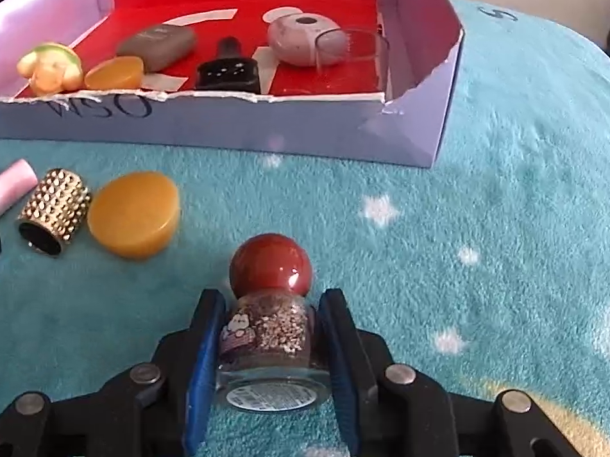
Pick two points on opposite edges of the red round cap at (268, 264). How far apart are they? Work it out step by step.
Real size ≈ 2.4 cm
Opposite edges: (229, 266), (311, 263)
Size in pixels = √((311 - 229)² + (266 - 263)²) = 82 px
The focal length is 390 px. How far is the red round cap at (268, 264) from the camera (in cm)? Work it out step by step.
Depth = focal length × real size / size in pixels = 390 × 2.4 / 82 = 11.4 cm
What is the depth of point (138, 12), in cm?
33.0
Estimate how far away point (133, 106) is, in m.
0.16
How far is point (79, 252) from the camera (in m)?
0.15
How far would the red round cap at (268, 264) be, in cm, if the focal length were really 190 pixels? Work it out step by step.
Depth = focal length × real size / size in pixels = 190 × 2.4 / 82 = 5.6 cm
